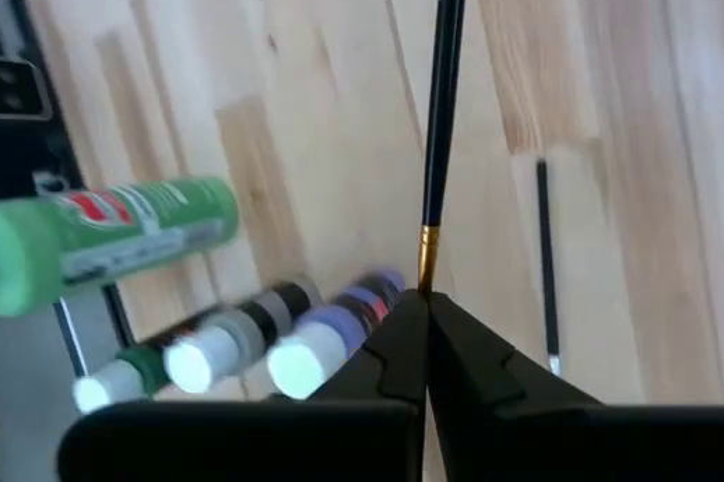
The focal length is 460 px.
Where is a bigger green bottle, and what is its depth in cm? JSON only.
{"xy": [27, 250], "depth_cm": 18.6}
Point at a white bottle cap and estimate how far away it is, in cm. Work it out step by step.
Position in the image: (306, 356)
Opposite edges: (277, 386), (333, 330)
Span in pixels = sqrt((333 - 277)**2 + (386 - 330)**2) = 79 px
True span ~ 3.2 cm
Depth = focal length * true span / span in pixels = 460 * 3.2 / 79 = 18.6 cm
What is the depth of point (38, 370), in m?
1.88
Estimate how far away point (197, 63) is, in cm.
29.4
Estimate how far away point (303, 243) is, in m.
0.29
